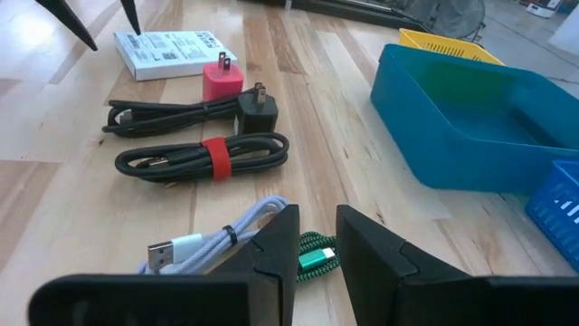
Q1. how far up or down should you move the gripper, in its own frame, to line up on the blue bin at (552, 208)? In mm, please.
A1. Move the gripper 71 millimetres down.

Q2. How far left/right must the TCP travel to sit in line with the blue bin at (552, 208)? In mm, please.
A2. Close to 221 millimetres right.

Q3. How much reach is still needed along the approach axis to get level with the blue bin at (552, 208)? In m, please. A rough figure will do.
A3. About 0.13 metres along the axis.

